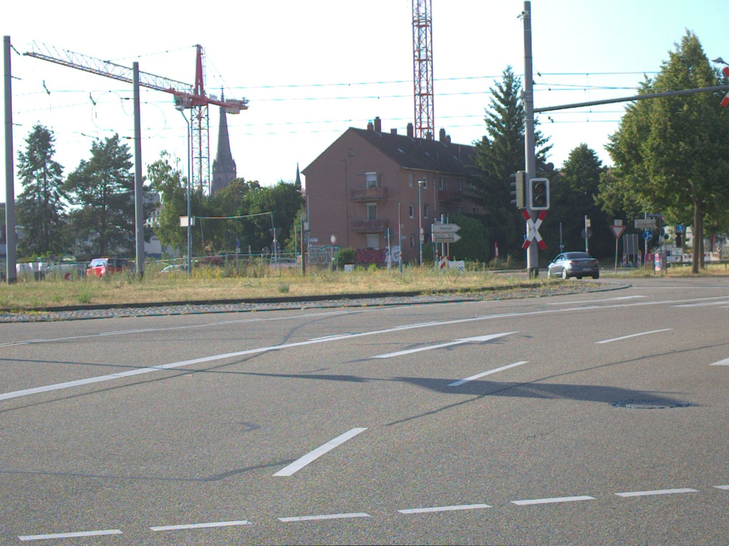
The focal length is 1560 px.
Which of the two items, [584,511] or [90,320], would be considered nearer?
[584,511]

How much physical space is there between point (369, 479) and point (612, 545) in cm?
248

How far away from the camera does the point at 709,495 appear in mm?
9481

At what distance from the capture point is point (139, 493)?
960 centimetres

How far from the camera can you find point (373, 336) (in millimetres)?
24199

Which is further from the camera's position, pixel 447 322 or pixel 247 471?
pixel 447 322

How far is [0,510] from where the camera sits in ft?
29.3

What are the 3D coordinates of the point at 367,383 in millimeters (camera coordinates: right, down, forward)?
(34, 1183, 16822)

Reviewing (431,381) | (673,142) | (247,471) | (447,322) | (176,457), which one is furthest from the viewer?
(673,142)

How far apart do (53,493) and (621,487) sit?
3502 mm

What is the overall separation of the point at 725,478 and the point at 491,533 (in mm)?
2570

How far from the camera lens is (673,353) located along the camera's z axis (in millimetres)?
20139

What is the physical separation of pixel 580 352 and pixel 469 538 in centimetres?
1265

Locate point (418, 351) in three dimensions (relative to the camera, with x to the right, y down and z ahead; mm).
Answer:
(713, 1048, 20846)

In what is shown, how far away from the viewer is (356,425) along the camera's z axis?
42.9 ft

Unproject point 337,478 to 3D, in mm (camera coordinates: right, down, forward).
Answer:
(-177, 1328, 10137)

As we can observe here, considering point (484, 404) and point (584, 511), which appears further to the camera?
point (484, 404)

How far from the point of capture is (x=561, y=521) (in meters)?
8.64

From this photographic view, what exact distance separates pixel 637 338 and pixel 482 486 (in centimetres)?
1320

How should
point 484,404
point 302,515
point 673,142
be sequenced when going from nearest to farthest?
1. point 302,515
2. point 484,404
3. point 673,142

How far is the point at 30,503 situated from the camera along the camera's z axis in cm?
920

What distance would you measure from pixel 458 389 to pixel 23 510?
761cm

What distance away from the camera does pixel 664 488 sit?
9684 millimetres
